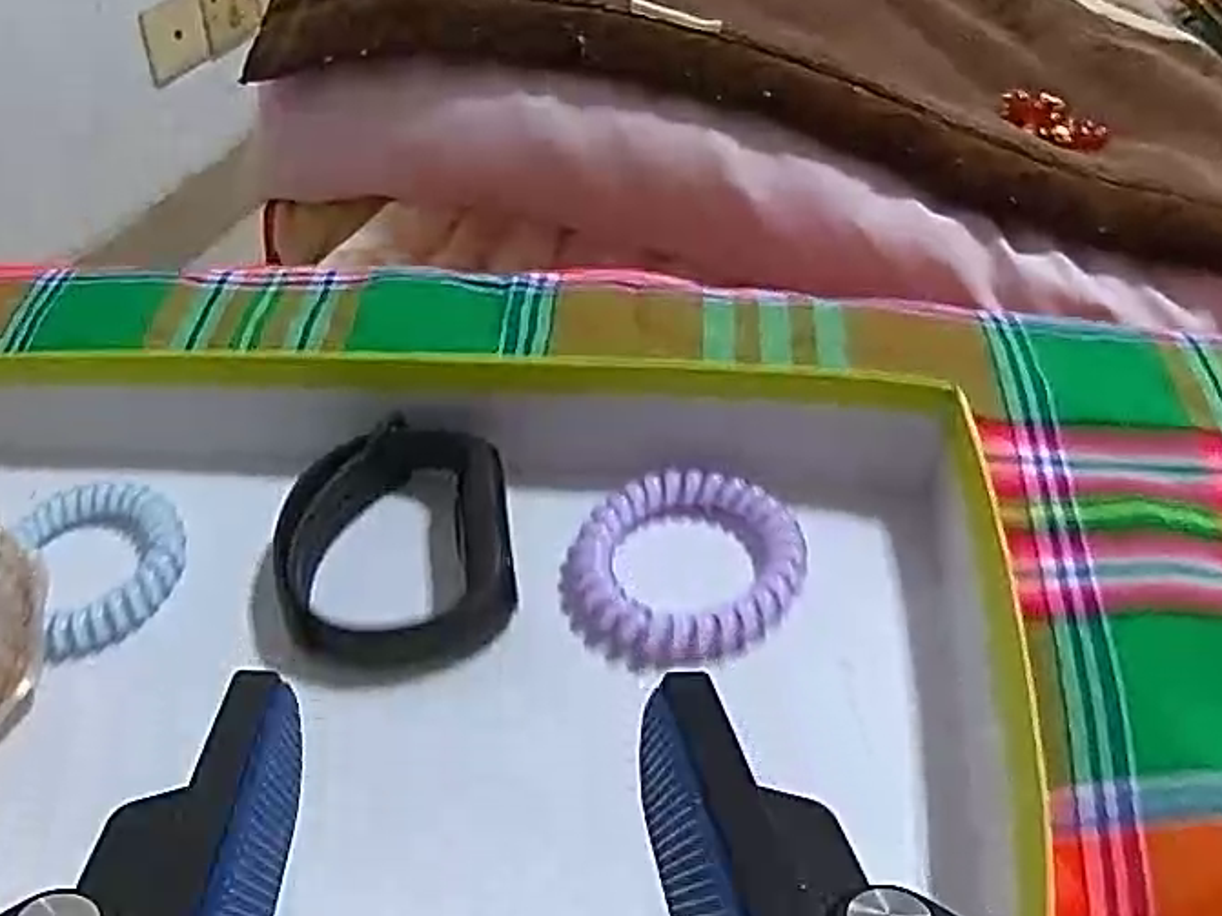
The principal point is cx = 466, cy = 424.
Relative to the camera, where is the black wristband? Axes are x right, y down, z forward; units are centimeters.
[-2.1, 0.9, 26.9]

